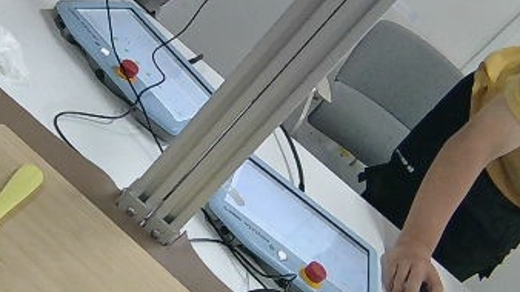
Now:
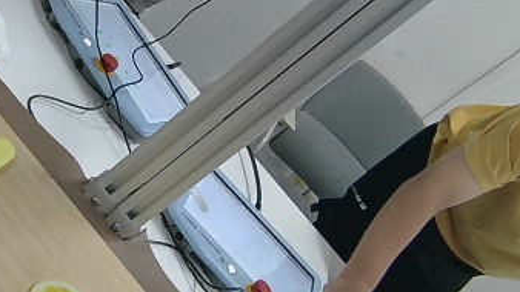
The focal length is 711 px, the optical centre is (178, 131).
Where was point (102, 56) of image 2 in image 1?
[121, 62]
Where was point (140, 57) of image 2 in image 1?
[161, 57]
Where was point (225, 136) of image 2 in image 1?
[252, 123]
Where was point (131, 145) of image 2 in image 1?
[162, 146]
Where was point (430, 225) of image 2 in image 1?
[482, 177]
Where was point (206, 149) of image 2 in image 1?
[235, 140]
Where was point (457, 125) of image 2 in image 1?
[494, 71]
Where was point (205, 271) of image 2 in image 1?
[256, 261]
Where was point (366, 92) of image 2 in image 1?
[398, 53]
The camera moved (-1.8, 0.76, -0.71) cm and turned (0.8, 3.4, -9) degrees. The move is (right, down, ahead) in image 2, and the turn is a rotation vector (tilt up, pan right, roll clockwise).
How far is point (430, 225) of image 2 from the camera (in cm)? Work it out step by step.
Match in image 1: (482, 177)
Lens distortion: small
With the camera's turn undone = (482, 177) rotated by (-0.8, -3.4, 9) degrees = (422, 229)
Disparity in x = 422 − 430 = -8 px, too small to triangulate
Depth by eye ≈ 163.8 cm
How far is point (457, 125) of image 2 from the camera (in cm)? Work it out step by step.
Match in image 1: (494, 71)
Lens distortion: small
With the camera's turn undone = (494, 71) rotated by (-0.8, -3.4, 9) degrees = (449, 128)
Disparity in x = 449 − 457 = -8 px, too small to triangulate
Depth by eye ≈ 163.8 cm
